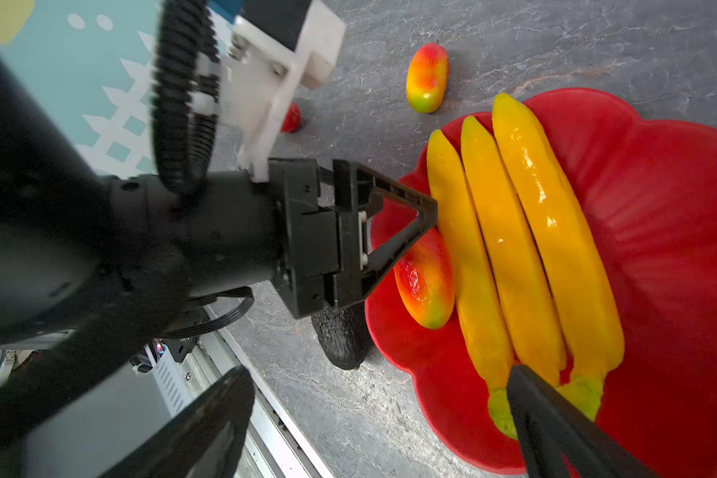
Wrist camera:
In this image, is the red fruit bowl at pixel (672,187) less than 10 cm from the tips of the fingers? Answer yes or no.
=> No
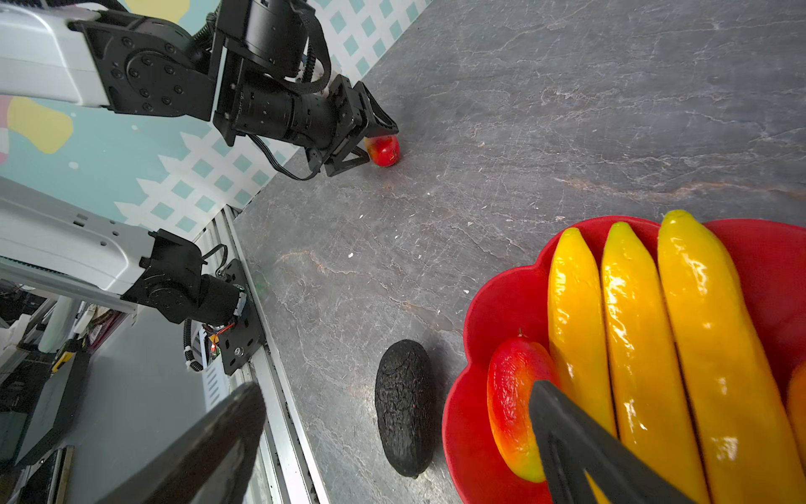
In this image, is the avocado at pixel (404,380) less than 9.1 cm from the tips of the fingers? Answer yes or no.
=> No
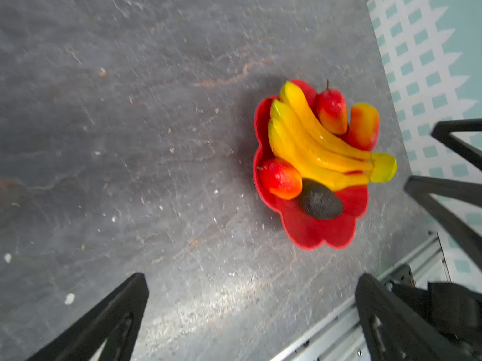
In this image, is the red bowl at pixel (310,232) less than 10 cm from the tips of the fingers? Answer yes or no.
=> No
